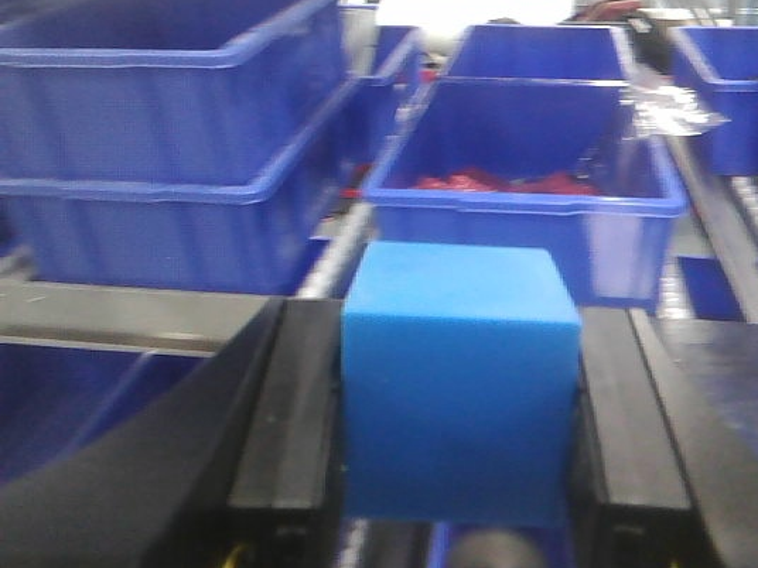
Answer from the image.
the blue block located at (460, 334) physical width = 33 mm
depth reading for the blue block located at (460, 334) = 97 mm
